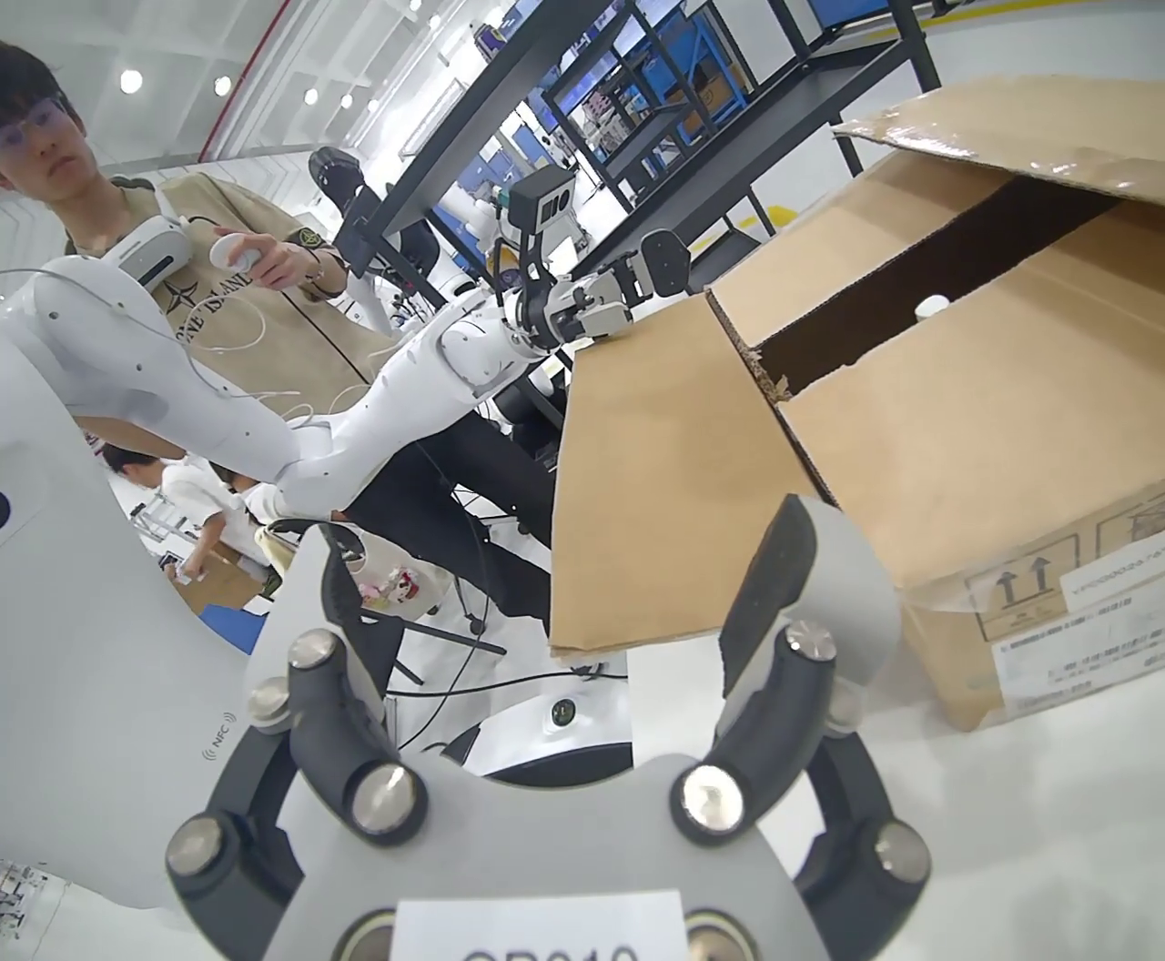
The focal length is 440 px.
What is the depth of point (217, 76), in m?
3.369
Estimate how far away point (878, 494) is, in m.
0.150
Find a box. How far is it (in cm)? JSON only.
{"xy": [988, 441], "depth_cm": 13.4}
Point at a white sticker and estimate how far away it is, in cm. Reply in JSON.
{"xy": [604, 925], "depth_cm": 4.5}
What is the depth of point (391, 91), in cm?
415.3
